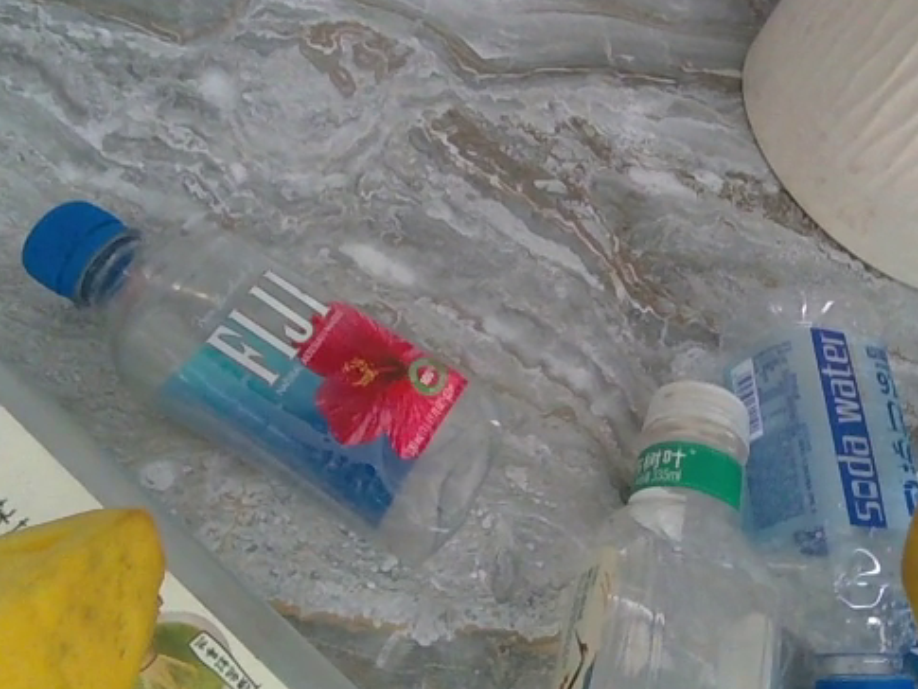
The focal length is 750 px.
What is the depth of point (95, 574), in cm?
8.1
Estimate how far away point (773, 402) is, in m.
0.29
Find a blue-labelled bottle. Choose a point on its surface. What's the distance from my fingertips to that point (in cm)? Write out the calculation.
Where the fingertips would meet: at (528, 547), depth ≈ 9.3 cm
Blue-labelled bottle: at (279, 371), depth ≈ 22.2 cm
Ahead = object depth - fingertip depth = 22.2 - 9.3 = 12.9 cm
Right of the fingertips ≈ -7.3 cm
Down from the fingertips ≈ -0.4 cm
Distance = sqrt(ahead^2 + right^2 + down^2) = sqrt(12.9^2 + (-7.3)^2 + (-0.4)^2) = 14.8 cm
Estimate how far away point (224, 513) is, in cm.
24.6
